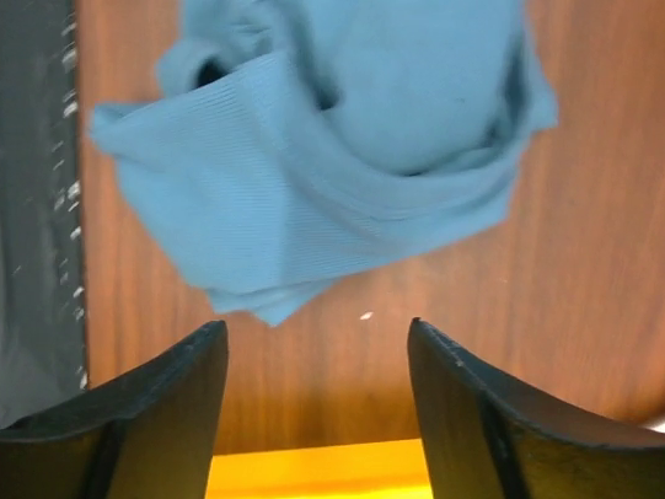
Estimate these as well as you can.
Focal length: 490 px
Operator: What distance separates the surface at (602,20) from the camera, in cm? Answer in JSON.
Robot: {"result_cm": 23.9}
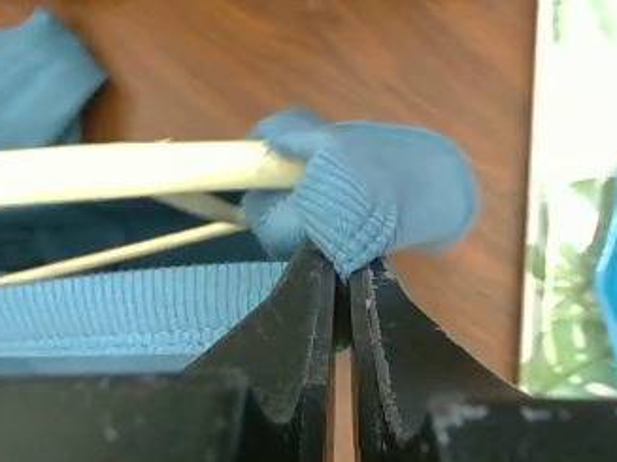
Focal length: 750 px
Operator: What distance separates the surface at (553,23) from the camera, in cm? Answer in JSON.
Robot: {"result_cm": 34.1}
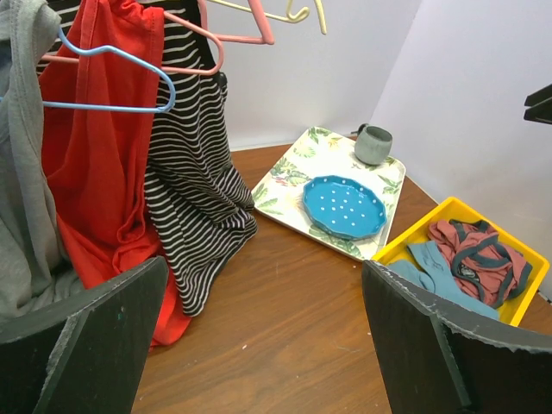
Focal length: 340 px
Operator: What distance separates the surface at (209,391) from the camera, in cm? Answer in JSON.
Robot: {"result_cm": 44.9}
